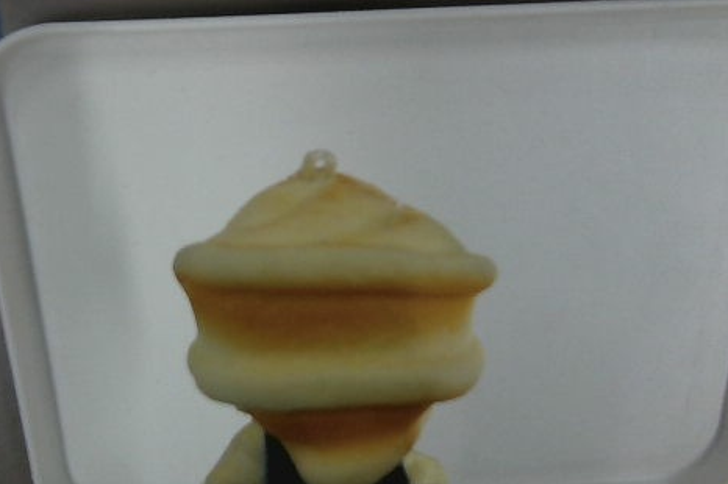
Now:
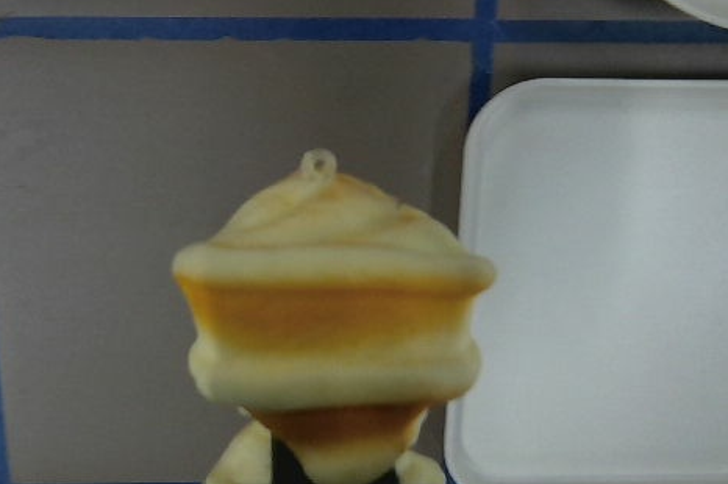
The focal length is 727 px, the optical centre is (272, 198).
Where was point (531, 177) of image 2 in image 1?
[81, 150]
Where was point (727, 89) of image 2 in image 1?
[313, 24]
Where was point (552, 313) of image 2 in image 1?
[147, 315]
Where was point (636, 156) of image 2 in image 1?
[212, 117]
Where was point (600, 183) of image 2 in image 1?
[173, 153]
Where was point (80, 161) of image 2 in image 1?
out of view
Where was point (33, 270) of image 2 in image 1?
out of view
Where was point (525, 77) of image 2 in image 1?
[44, 20]
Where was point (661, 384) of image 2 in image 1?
hidden
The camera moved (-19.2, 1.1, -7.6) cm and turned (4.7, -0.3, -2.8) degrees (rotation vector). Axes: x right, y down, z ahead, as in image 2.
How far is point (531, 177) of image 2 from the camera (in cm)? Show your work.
Match in image 1: (81, 150)
Lens distortion: small
Corrected for the turn = (81, 150) rotated by (-4.7, 0.3, 2.8) degrees = (87, 201)
Shift in x = 87 - 531 = -444 px
Pixels from centre = 87 - 272 = -185 px
Depth = (focal length * move right - pixels from centre * move ahead) / shift = (727 * (-19.2) - (-185) * (-7.6)) / (-444) = (-13958.4 - 1406) / (-444) = -15364.4 / (-444) = 34.6 cm
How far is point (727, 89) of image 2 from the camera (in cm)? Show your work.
Match in image 1: (313, 24)
Lens distortion: small
Corrected for the turn = (313, 24) rotated by (-4.7, 0.3, 2.8) degrees = (323, 88)
Shift in x = 323 - 727 = -404 px
Pixels from centre = 323 - 272 = 51 px
Depth = (focal length * move right - pixels from centre * move ahead) / shift = (727 * (-19.2) - 51 * (-7.6)) / (-404) = (-13958.4 - (-387.6)) / (-404) = -13570.8 / (-404) = 33.6 cm
